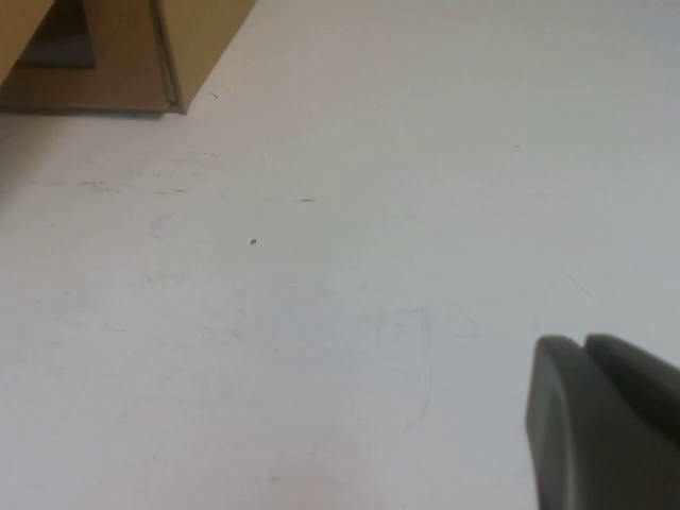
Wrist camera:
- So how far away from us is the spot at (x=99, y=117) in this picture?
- I'd estimate 47.8 centimetres.
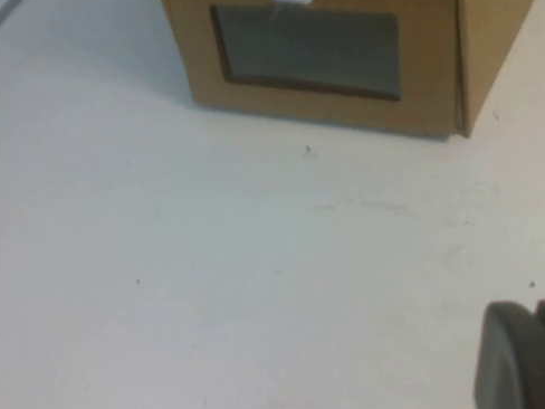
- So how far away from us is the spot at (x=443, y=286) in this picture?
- I'd estimate 47.6 centimetres.
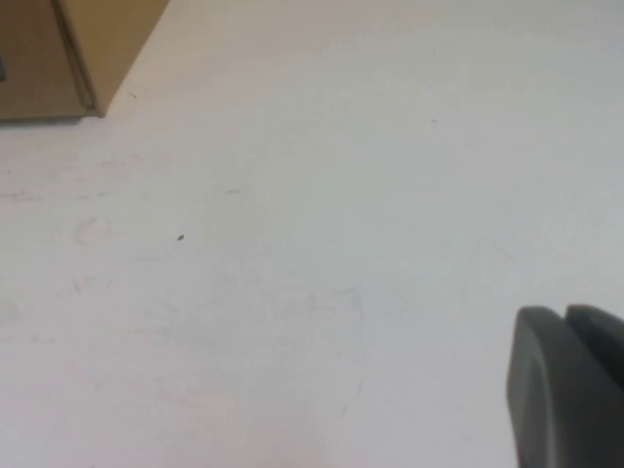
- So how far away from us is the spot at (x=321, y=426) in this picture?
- I'd estimate 25.6 centimetres.
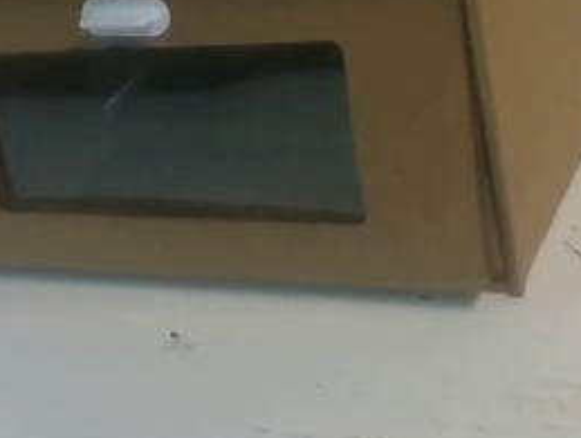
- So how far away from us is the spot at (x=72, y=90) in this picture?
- I'd estimate 57.4 centimetres.
